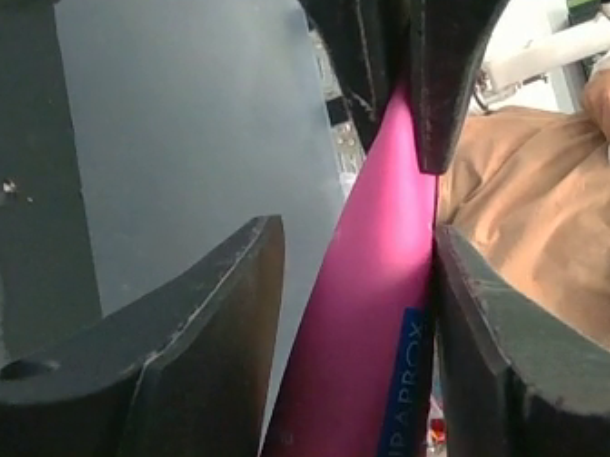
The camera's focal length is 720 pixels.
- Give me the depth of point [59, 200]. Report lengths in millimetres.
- I'd say 458 millimetres.
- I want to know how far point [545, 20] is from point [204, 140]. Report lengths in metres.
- About 1.973 metres, straight-line.
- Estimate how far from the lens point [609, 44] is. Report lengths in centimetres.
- I'd say 95.7 centimetres.
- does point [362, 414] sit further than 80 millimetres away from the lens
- Yes.
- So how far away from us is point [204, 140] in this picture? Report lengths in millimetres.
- Its depth is about 599 millimetres.
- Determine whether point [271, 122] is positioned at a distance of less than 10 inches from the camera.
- No.
